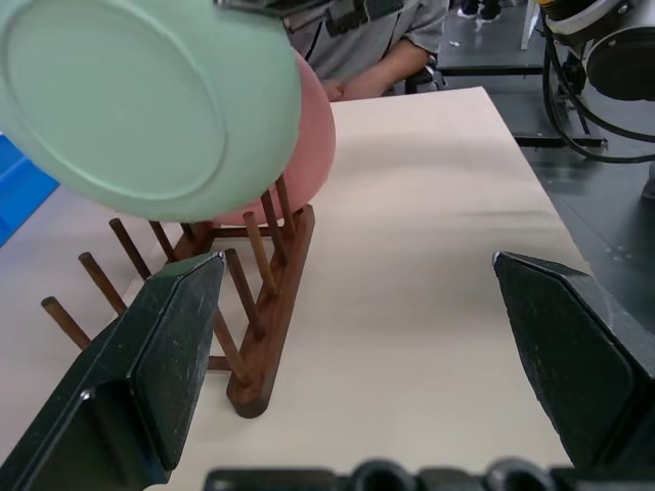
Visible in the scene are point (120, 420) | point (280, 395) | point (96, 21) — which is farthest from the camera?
point (280, 395)

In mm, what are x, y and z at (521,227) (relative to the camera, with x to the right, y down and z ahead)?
(171, -17, 354)

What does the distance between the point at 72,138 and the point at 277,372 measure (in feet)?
0.60

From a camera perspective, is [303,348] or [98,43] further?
[303,348]

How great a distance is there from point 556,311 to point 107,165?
19.9 cm

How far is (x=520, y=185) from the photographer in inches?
15.87

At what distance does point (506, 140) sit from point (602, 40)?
0.20 meters

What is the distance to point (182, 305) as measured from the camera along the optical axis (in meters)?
0.07

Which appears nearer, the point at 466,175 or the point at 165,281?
the point at 165,281

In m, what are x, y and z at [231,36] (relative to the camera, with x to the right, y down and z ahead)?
(-0.040, -0.089, 0.168)

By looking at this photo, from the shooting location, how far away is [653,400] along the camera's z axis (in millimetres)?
59

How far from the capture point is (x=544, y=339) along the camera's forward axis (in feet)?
0.27

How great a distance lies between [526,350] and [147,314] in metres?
0.08

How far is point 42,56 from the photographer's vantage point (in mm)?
168

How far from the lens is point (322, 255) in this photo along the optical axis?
0.36 meters

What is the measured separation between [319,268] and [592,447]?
28.5 centimetres

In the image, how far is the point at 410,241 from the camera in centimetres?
35.7

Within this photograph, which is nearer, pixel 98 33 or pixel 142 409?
pixel 142 409

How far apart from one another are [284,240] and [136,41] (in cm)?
21.5

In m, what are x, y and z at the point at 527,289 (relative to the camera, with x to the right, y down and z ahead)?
(0.043, 0.009, 0.087)

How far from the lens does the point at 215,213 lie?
22.9 cm

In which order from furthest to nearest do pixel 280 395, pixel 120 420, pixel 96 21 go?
pixel 280 395
pixel 96 21
pixel 120 420

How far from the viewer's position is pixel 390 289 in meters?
0.32
